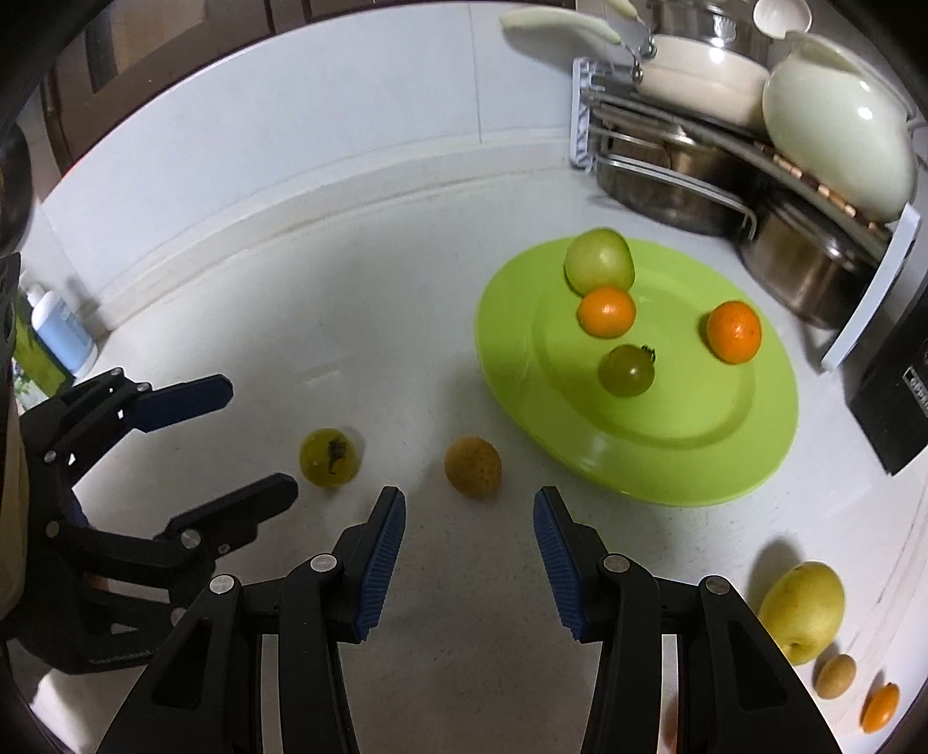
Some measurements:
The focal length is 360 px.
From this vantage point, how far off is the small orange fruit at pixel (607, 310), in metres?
About 0.194 m from the camera.

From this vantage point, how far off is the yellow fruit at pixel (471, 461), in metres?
About 0.155 m from the camera.

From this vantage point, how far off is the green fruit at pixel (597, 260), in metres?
About 0.201 m from the camera.

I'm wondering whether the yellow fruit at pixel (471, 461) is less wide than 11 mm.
no

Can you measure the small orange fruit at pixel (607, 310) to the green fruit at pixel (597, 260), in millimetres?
Estimated: 35 mm.

